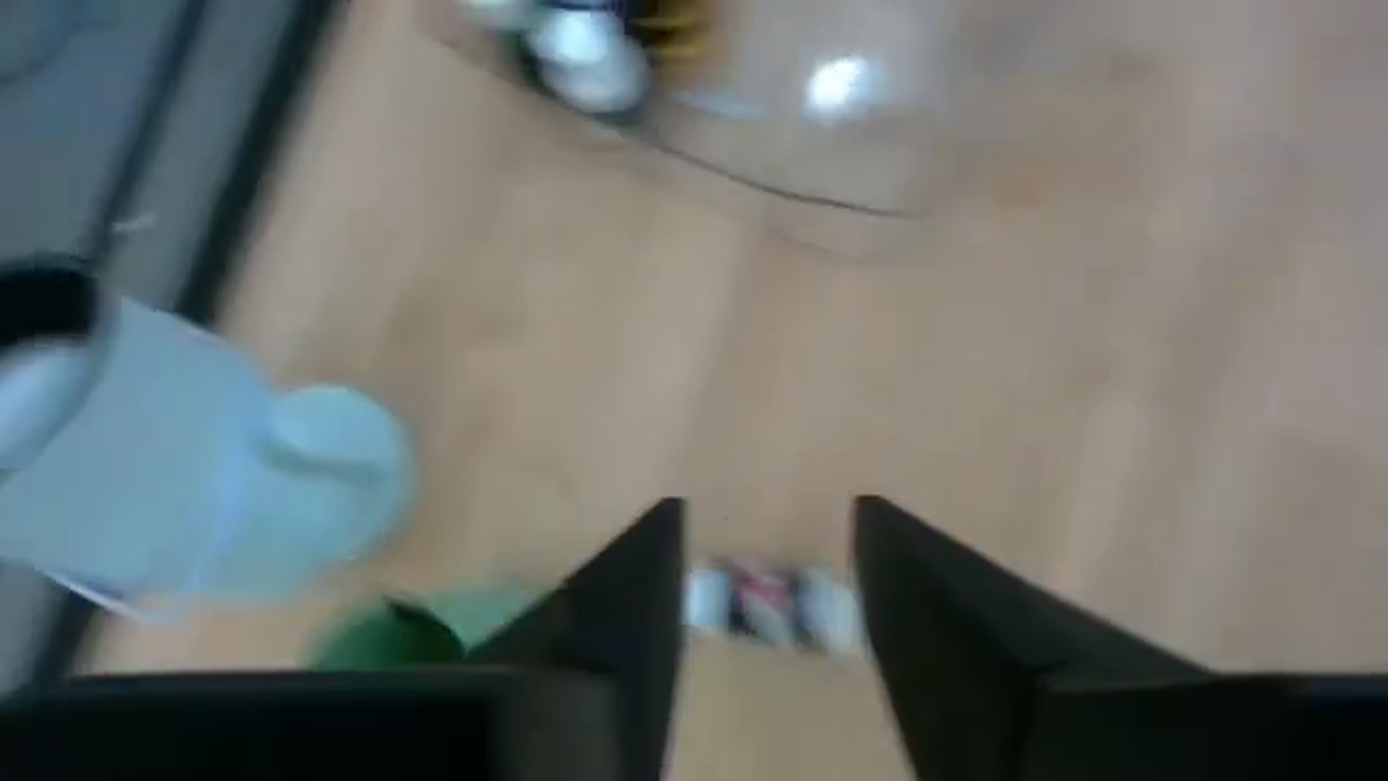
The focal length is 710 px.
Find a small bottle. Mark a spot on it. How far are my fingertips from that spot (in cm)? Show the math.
Where the fingertips would meet: pixel (764, 520), depth ≈ 11.0 cm
Small bottle: pixel (764, 604), depth ≈ 33.5 cm
Forward = object depth - fingertip depth = 33.5 - 11.0 = 22.5 cm
Right of the fingertips ≈ 2.1 cm
Down from the fingertips ≈ 7.9 cm
Distance = √(forward² + right² + down²) = √(22.5² + 2.1² + 7.9²) = 23.9 cm
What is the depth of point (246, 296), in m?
0.424
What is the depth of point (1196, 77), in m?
0.353
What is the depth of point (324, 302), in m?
0.416
